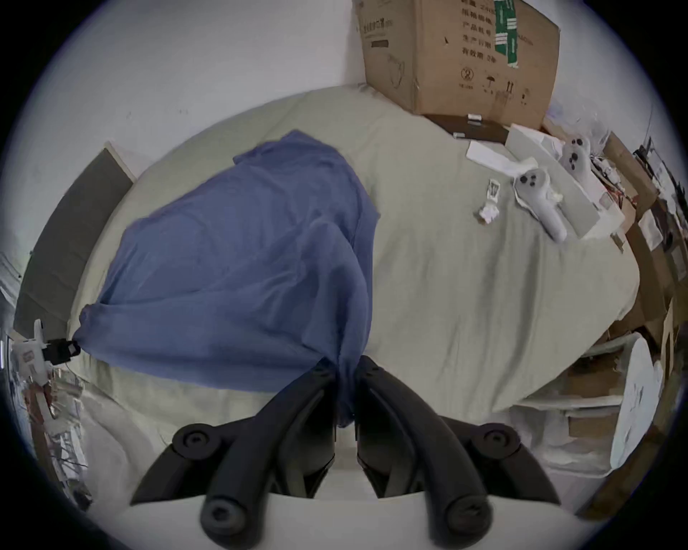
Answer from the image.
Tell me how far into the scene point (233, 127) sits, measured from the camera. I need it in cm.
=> 55.9 centimetres, roughly.
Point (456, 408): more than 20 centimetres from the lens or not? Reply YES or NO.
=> NO
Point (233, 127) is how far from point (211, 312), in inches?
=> Just about 29.9 inches.
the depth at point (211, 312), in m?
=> Close to 0.182 metres.
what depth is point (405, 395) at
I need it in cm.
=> Looks like 6.6 centimetres.
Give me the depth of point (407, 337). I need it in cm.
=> I'd estimate 16.3 centimetres.
